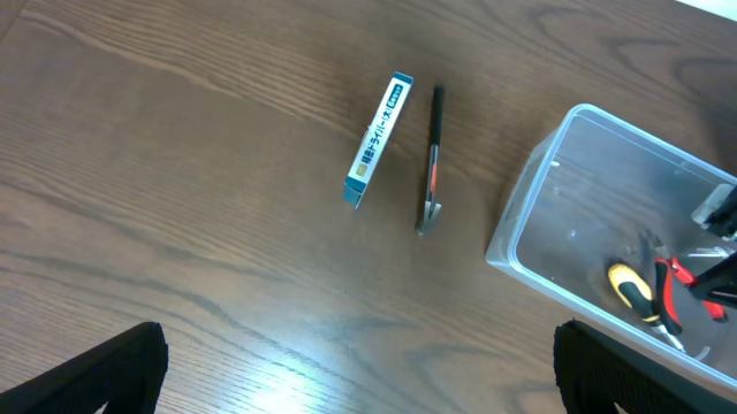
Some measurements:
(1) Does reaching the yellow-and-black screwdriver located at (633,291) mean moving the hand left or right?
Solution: Right, no doubt.
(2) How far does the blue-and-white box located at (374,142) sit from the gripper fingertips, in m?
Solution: Looks like 0.293 m.
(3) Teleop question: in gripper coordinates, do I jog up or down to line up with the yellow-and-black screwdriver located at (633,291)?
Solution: The gripper should go down.
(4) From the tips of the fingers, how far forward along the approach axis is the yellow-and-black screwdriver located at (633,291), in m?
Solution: I'd say 0.257 m.
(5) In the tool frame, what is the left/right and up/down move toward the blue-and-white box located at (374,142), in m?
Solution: Shift 0.004 m right and 0.033 m down.
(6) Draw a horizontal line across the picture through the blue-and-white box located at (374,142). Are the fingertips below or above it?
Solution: In the picture, the fingertips are below the blue-and-white box located at (374,142).
